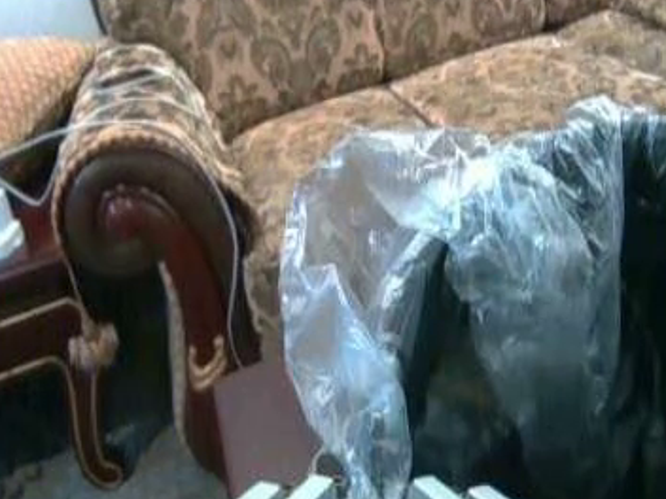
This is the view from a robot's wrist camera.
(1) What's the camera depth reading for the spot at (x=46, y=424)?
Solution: 1.48m
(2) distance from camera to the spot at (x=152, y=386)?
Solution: 1.48m
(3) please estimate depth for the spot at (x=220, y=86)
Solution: 1.70m
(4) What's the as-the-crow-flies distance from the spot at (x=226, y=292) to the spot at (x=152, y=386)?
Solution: 0.34m
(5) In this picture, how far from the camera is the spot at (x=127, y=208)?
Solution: 1.18m
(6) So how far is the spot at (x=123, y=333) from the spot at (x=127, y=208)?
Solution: 0.28m
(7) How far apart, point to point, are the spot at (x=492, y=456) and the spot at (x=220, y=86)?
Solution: 1.59m
